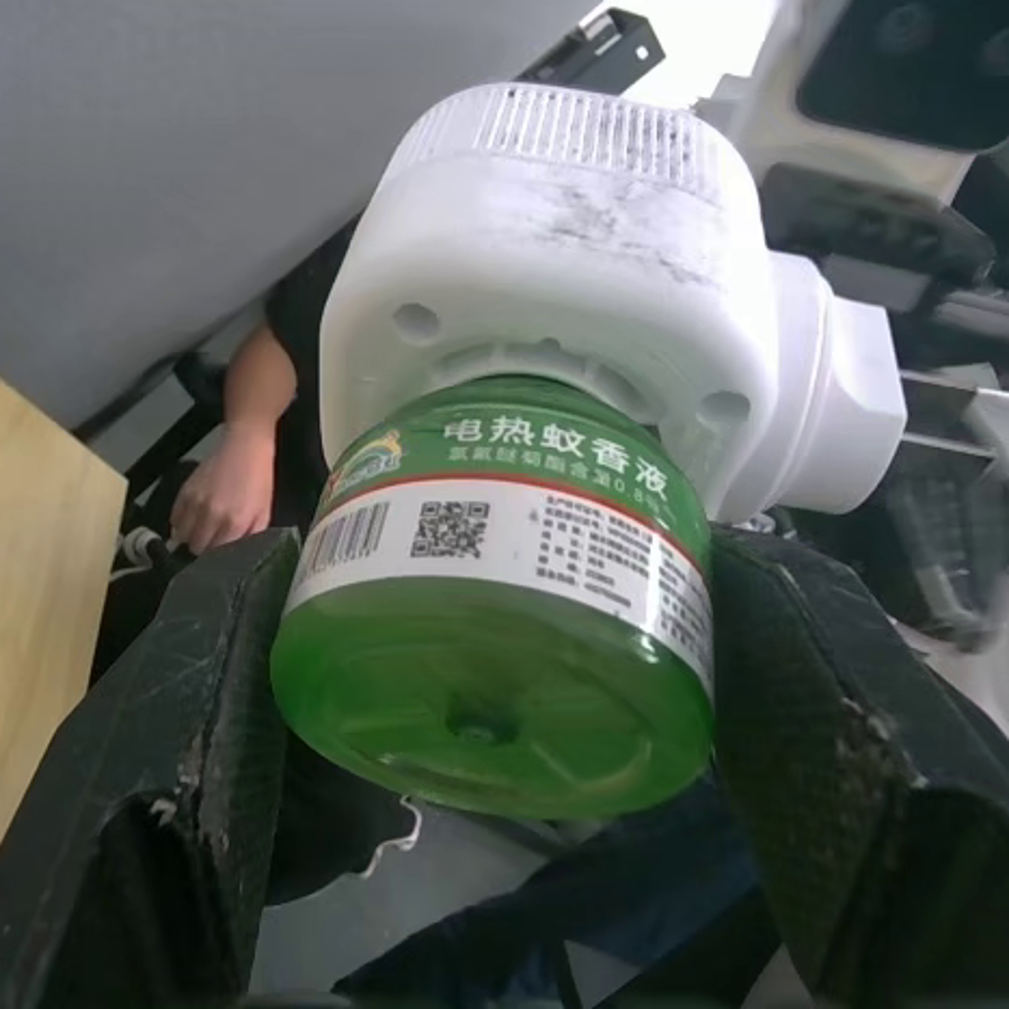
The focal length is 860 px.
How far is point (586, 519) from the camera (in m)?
0.071
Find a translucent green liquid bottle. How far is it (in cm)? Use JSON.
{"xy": [493, 647], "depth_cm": 6.9}
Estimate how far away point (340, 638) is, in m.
0.072
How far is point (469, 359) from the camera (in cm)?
9.4
